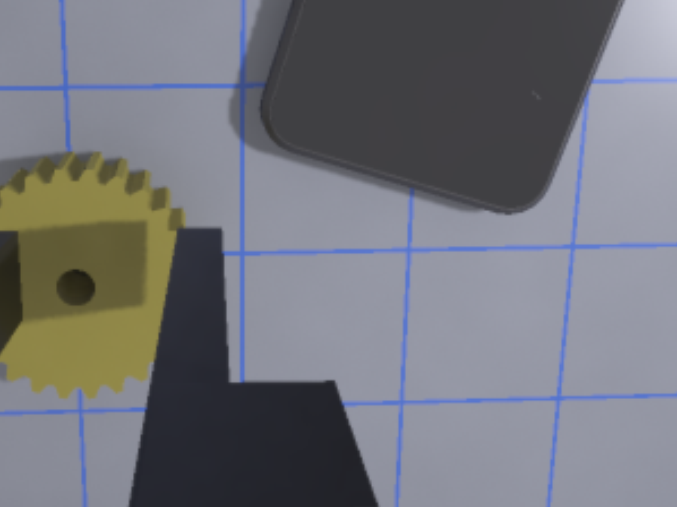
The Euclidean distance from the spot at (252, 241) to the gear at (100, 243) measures 1.6 inches.
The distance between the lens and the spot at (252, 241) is 8.0 inches.
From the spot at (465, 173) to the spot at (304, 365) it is 2.5 inches.
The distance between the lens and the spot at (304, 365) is 8.5 inches.
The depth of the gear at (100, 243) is 6.9 inches.
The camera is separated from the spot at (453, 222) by 8.3 inches.
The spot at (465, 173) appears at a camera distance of 7.8 inches.
